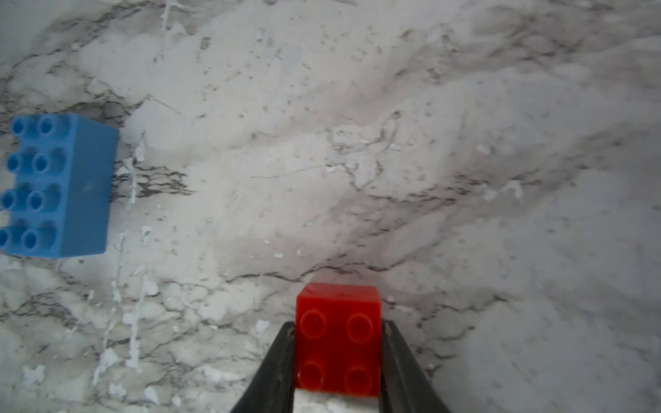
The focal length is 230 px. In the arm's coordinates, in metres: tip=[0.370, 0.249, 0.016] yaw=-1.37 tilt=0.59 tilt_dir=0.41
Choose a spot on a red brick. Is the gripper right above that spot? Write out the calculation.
Red brick: at (338, 339)
Going straight down, the gripper lands at: (333, 337)
Gap right in the image ≈ 0.004 m
Gap up in the image ≈ 0.005 m
Image right, in the arm's axes = (cos(yaw), sin(yaw)) = (cos(-1.37), sin(-1.37)) = (0.199, -0.980)
Image up, in the arm's axes = (-sin(yaw), cos(yaw)) = (0.980, 0.199)
Move = gap right × image right + gap up × image up = 0.004 × (0.199, -0.980) + 0.005 × (0.980, 0.199) = (0.006, -0.003) m
New position = tip + move = (0.370, 0.249) + (0.006, -0.003) = (0.376, 0.246) m
Distance to move = √(0.006² + (-0.003)²) = 0.007 m
Lined up (within 0.02 m)? 0.007 < 0.02, so yes
